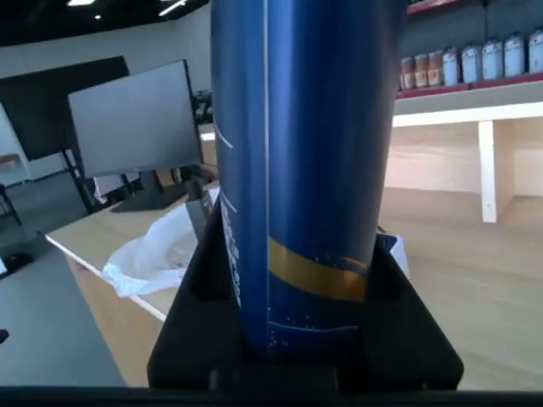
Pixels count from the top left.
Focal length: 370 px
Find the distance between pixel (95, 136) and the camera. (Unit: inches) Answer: 41.0 in.
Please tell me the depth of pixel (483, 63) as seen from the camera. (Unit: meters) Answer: 1.688 m.
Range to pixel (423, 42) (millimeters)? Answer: 1941 mm.
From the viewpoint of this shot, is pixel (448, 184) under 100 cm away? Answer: Yes.
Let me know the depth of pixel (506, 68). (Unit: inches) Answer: 64.6 in.
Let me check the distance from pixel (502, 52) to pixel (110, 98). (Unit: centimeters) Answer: 163.3 cm.
